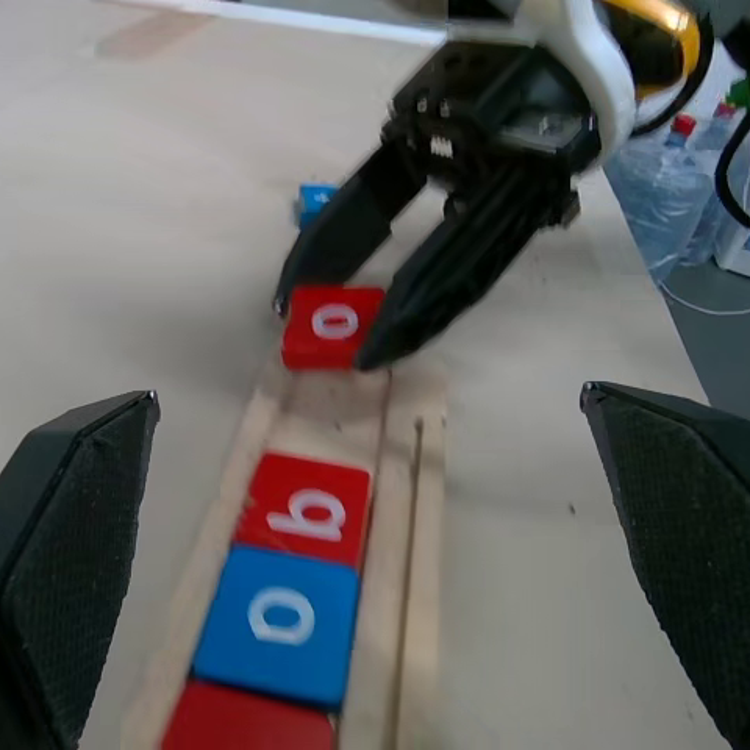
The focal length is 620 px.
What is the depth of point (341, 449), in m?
0.179
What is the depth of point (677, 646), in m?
0.075
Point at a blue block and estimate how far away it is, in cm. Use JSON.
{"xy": [280, 624], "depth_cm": 12.8}
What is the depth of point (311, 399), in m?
0.194
